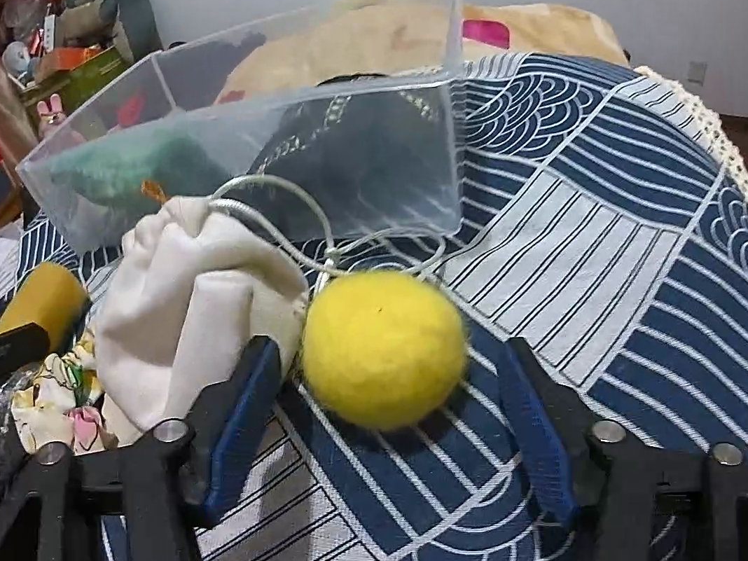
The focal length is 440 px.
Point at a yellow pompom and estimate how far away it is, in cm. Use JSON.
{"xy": [384, 350], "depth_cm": 10.5}
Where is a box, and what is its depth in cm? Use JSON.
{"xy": [263, 97], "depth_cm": 14.5}
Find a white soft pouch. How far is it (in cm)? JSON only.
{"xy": [197, 284], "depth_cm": 11.1}
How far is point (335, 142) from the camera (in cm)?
15.1
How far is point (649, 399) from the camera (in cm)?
10.7
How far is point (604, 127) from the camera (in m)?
0.19
